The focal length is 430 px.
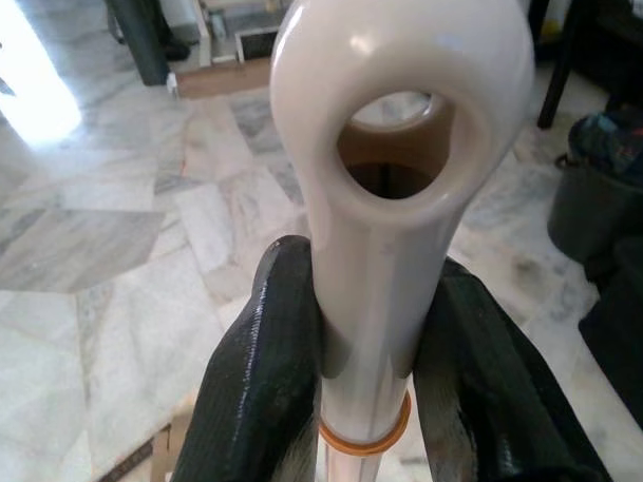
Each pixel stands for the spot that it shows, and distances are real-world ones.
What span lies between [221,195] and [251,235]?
0.660ft

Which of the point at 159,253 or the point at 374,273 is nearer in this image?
the point at 374,273

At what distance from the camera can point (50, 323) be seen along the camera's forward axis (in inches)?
40.15

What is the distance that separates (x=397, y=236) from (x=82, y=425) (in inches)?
39.15

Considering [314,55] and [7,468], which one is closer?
[314,55]

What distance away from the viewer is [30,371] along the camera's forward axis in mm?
942

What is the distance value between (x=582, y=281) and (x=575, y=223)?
13.3 cm

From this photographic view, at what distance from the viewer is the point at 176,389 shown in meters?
0.880

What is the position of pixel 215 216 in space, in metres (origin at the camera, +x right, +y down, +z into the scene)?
(-0.293, -0.068, 1.203)

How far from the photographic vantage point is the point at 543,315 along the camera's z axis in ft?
2.946

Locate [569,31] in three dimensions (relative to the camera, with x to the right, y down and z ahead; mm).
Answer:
(662, -561, 1121)

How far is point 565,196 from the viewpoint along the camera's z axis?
3.035ft

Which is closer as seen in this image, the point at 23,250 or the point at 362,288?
the point at 362,288

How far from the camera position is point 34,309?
1051 millimetres

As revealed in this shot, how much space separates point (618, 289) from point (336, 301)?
0.897 meters

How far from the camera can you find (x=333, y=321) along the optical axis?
0.072 meters

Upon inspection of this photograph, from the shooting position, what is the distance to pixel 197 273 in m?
1.072

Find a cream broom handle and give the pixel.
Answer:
[396, 195]
